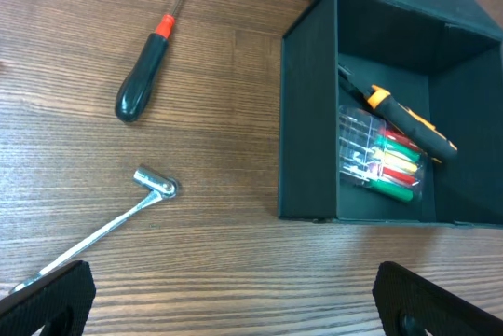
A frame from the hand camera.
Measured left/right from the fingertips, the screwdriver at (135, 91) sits seventy-six millimetres to the left.
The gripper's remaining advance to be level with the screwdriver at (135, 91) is one hundred fifty-nine millimetres.
